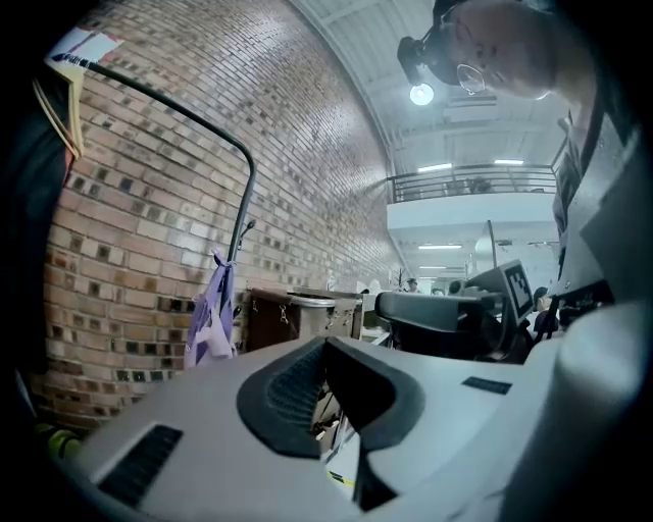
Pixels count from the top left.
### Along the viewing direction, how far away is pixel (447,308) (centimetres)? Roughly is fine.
11 centimetres

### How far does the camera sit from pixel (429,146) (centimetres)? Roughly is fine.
370 centimetres

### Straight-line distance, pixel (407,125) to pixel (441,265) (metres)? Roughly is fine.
4.89 metres

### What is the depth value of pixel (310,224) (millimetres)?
1113 millimetres

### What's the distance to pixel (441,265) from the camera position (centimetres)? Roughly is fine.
498 centimetres

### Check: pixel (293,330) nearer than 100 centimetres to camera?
yes

